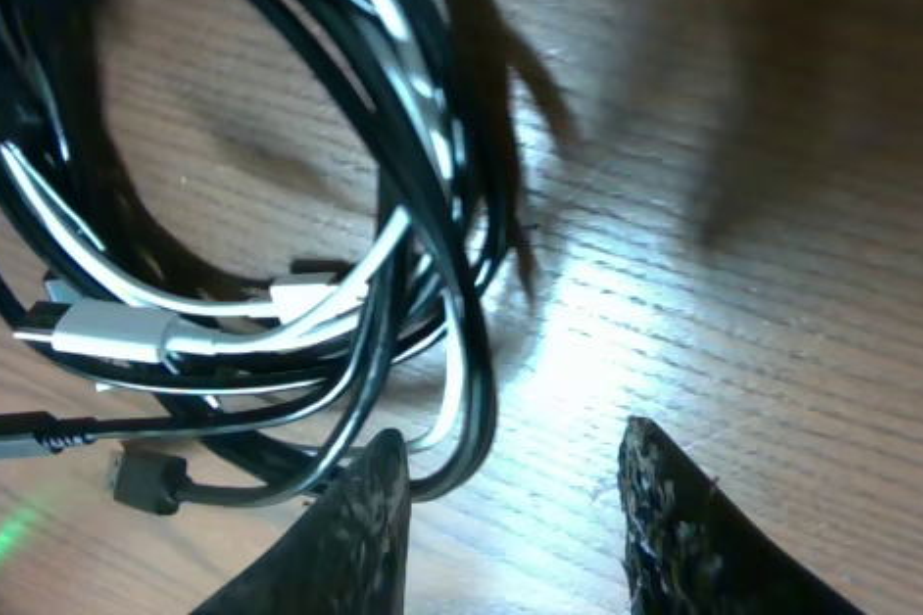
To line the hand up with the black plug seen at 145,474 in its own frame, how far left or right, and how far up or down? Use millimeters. It's 101 mm left and 60 mm down.
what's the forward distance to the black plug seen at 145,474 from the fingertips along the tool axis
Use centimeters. Approximately 6.6 cm.
